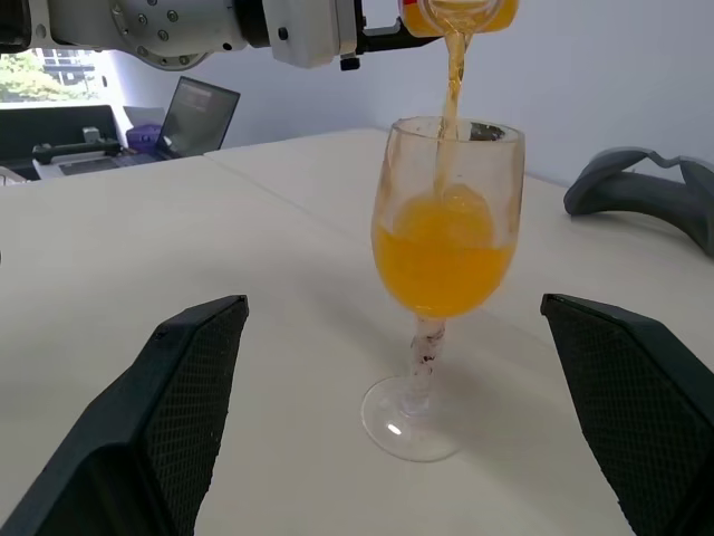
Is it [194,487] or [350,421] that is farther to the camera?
[350,421]

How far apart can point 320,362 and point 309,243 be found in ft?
0.563

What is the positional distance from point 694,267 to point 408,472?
1.321 feet

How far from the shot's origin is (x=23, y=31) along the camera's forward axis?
22.1cm

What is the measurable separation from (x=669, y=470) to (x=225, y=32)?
259mm

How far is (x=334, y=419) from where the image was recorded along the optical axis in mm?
259

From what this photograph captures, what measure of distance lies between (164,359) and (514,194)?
16.0 cm

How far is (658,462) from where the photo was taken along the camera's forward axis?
6.5cm

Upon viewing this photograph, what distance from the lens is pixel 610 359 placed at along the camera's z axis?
0.253 feet

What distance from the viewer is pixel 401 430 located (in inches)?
10.03

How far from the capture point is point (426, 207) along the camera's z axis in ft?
0.587

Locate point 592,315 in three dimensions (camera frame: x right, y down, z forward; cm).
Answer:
(4.6, 0.9, 8.5)

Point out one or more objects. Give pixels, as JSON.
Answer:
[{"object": "thin orange stream", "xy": [453, 84]}]

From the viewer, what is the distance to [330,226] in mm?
486

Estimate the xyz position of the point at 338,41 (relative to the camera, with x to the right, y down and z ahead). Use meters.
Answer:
(-0.006, -0.108, 0.209)

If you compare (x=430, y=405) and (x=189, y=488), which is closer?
(x=189, y=488)

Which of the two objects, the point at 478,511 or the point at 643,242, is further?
the point at 643,242

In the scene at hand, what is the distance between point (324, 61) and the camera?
8.17 inches
